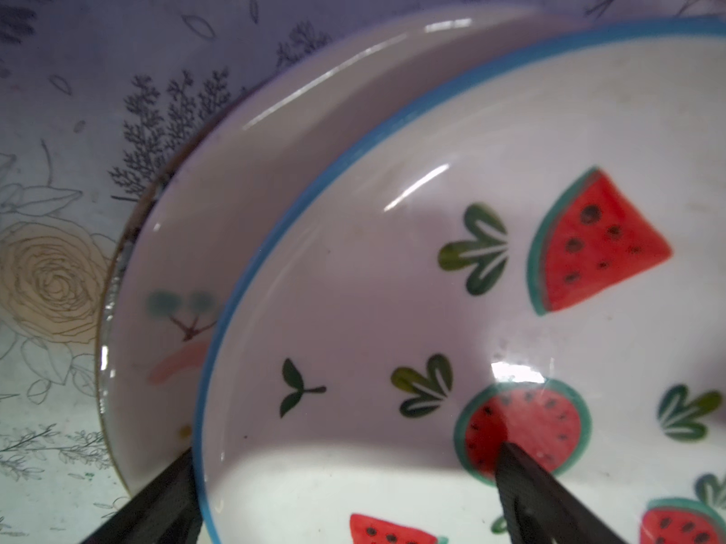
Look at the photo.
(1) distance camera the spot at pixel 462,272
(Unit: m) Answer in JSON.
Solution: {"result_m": 0.08}
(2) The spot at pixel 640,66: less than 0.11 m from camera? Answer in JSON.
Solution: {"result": true}
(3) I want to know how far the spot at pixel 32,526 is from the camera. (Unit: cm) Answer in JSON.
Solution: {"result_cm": 12}
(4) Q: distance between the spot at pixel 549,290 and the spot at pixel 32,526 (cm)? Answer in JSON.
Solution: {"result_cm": 21}
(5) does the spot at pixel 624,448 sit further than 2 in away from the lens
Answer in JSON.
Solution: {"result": true}
